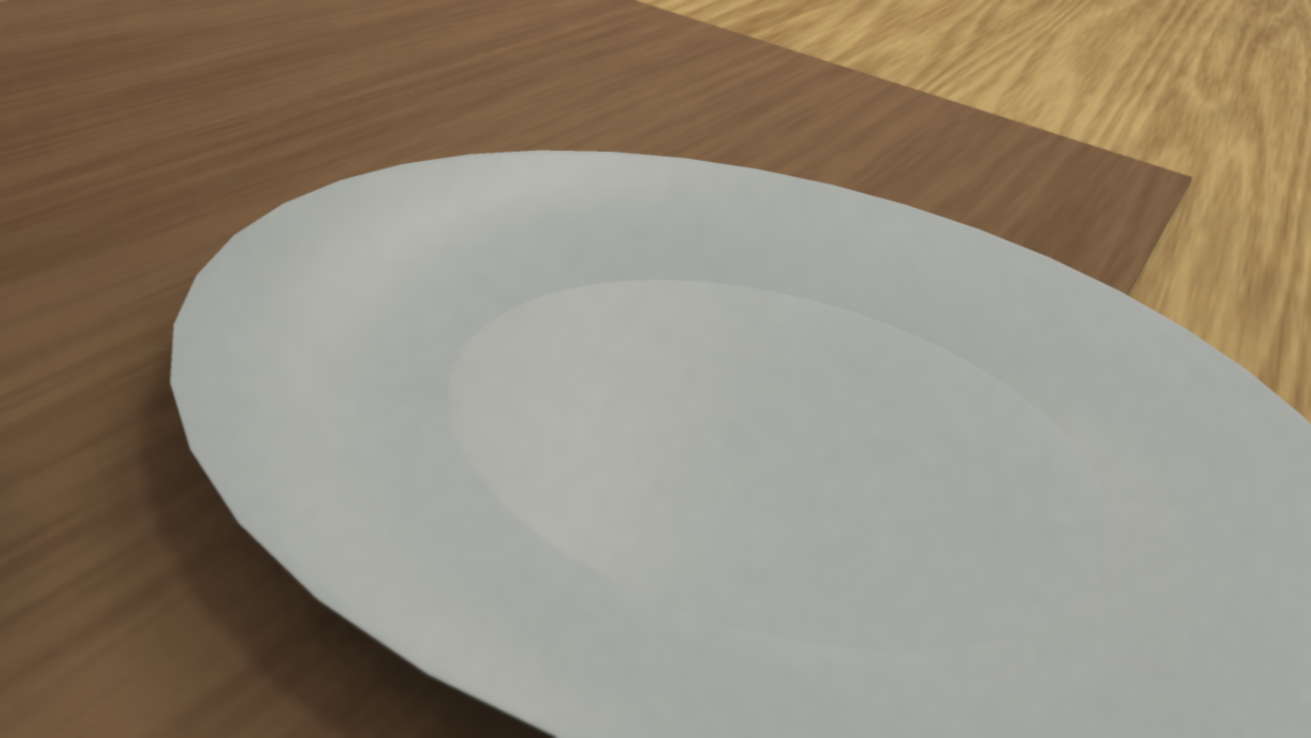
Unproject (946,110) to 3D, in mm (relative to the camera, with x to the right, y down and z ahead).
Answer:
(107, -95, 518)

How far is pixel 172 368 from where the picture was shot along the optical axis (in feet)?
0.76

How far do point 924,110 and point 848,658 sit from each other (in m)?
0.34

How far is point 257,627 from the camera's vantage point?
20.4cm

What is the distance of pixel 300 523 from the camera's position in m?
0.20

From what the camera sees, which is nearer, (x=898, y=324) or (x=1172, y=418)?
(x=1172, y=418)

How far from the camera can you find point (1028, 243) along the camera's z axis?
0.41 metres

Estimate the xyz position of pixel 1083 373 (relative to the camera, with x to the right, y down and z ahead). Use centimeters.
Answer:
(9.6, 0.1, 31.4)

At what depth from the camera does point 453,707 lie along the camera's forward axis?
198 mm

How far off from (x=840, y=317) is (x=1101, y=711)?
13.9 cm

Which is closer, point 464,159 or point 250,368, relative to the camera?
point 250,368

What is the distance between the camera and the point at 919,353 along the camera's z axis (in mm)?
319

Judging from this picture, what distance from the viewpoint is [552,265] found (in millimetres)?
318

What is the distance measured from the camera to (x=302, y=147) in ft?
1.21

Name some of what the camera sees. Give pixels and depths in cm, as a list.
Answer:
- plate (749, 459): 26.4 cm

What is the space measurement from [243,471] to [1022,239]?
0.27 m

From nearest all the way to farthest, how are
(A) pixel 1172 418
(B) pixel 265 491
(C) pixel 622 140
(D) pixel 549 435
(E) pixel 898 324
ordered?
(B) pixel 265 491, (D) pixel 549 435, (A) pixel 1172 418, (E) pixel 898 324, (C) pixel 622 140

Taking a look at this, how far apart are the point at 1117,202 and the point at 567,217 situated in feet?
0.70
